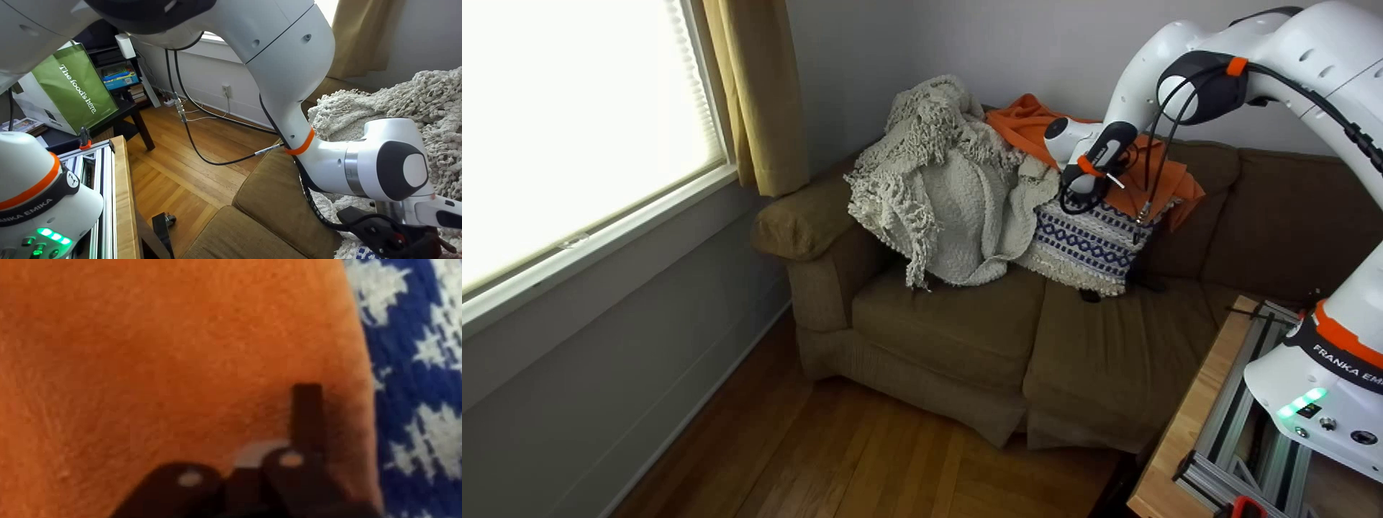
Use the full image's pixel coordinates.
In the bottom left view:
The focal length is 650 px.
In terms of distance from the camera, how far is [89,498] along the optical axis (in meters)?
0.150

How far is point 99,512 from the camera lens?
0.149 m

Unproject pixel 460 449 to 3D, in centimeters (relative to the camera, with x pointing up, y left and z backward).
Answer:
(-1.4, -5.4, -15.0)

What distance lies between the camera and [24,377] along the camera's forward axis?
6.17 inches

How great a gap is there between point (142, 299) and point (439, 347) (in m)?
0.072

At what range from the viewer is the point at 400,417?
15.1 cm

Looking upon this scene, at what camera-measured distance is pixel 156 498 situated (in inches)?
4.48

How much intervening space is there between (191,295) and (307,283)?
1.11 inches

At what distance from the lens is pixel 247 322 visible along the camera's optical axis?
6.09 inches

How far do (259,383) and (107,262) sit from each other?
0.048 metres

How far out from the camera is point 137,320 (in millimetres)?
158

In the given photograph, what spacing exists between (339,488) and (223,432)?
0.044 meters

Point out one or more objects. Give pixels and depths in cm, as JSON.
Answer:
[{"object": "pillow", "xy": [439, 299], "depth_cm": 15.7}]

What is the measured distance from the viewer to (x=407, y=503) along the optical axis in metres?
0.148

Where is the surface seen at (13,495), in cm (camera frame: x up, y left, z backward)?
(-2.4, 4.7, -15.1)
